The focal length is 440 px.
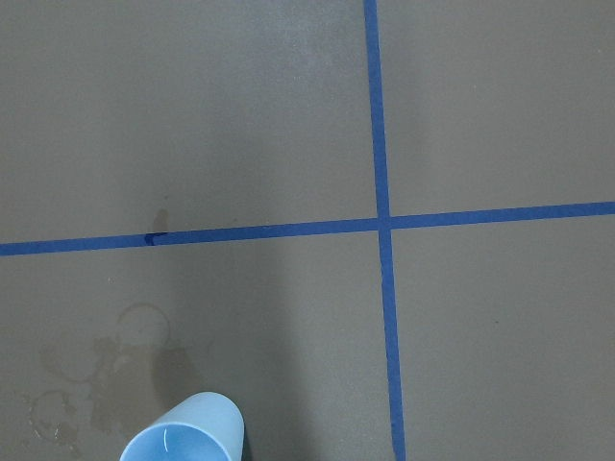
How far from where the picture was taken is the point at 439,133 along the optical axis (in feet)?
1.150

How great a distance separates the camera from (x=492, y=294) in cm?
35.1

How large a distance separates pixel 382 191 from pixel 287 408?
7.53 inches

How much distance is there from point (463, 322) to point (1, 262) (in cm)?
38.0

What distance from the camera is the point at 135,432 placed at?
1.192 feet

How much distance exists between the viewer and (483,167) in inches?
13.78

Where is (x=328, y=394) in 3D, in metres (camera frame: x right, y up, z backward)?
(0.016, -0.133, -0.357)

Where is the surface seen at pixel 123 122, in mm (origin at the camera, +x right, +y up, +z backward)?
(-149, 86, -359)

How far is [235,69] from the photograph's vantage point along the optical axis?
1.166ft

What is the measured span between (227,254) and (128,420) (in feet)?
0.524

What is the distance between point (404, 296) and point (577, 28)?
9.85 inches

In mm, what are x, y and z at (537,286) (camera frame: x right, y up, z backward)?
(182, -46, -350)

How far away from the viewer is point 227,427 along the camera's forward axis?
0.306 meters

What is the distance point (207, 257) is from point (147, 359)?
97 millimetres

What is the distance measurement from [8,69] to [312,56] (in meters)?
0.250

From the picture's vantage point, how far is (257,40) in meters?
0.354

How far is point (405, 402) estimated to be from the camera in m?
0.355

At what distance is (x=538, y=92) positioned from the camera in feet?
1.140
